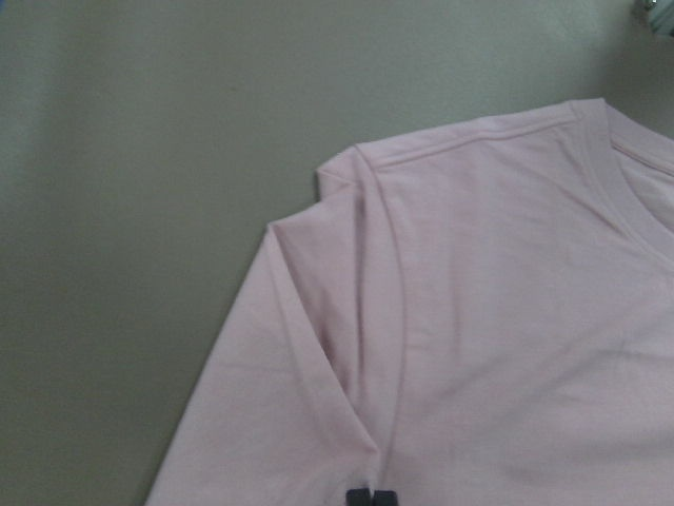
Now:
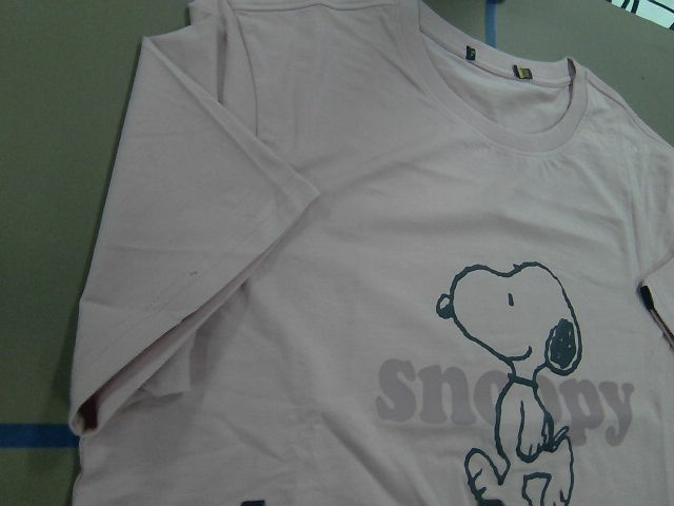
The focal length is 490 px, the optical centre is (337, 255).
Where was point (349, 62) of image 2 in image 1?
[521, 211]
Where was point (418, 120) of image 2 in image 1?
[622, 280]
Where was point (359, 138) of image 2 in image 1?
[543, 321]
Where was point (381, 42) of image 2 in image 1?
[562, 174]
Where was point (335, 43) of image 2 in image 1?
[501, 188]
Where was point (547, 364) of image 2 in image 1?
out of view
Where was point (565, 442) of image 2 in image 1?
out of view
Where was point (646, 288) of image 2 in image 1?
out of view
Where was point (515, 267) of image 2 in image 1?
out of view
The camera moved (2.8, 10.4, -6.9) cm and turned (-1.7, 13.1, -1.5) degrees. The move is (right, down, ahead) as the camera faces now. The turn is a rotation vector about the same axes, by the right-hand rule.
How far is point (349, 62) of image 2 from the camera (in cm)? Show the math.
In image 1: (521, 211)
Lens distortion: small
Without the rotation = (521, 211) rotated by (1.7, -13.1, 1.5) degrees = (403, 202)
Disparity in y = 202 - 62 = 140 px
Pixels from centre = 202 - 255 = -53 px
Depth = (focal length * move down - pixels from centre * move ahead) / disparity = (490 * 10.4 - (-53) * (-6.9)) / 140 = (5096 - 365.7) / 140 = 4730.3 / 140 = 33.8 cm
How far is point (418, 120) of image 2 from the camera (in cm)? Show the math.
In image 1: (622, 280)
Lens distortion: small
Without the rotation = (622, 280) rotated by (1.7, -13.1, 1.5) degrees = (487, 269)
Disparity in y = 269 - 120 = 149 px
Pixels from centre = 269 - 255 = 14 px
Depth = (focal length * move down - pixels from centre * move ahead) / disparity = (490 * 10.4 - 14 * (-6.9)) / 149 = (5096 - (-96.6)) / 149 = 5192.6 / 149 = 34.8 cm
